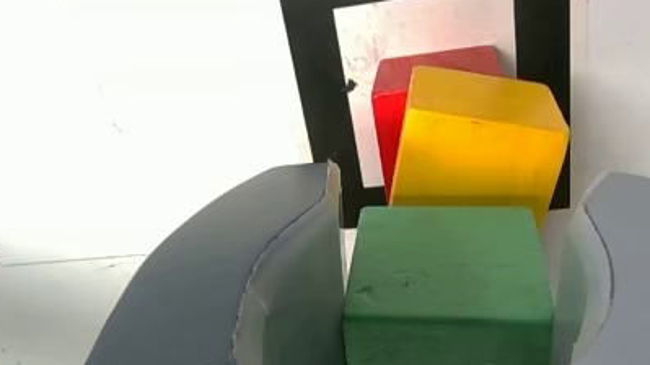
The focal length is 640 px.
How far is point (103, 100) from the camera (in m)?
0.251
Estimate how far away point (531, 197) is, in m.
0.164
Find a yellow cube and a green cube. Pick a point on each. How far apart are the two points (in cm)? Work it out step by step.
Yellow cube: pixel (478, 142), depth ≈ 15.9 cm
Green cube: pixel (448, 310), depth ≈ 11.8 cm
Gap across the image ≈ 3.9 cm
Depth gap = 15.9 − 11.8 = 4.1 cm
Straight-line distance = √(gap across the image² + depth gap²) = √(3.9² + 4.1²) = 5.7 cm
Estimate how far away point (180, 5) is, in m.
0.229
